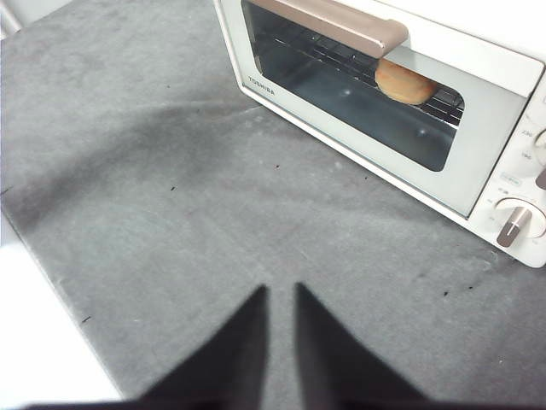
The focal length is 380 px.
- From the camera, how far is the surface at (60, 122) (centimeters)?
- Approx. 52.8 cm
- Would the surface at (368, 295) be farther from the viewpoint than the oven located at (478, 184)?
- Yes
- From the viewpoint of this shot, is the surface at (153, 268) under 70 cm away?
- Yes
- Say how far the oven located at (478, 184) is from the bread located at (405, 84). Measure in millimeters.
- Approx. 95 mm
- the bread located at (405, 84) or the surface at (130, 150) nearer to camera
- The bread located at (405, 84)
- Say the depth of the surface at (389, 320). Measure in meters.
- Approx. 0.331 m
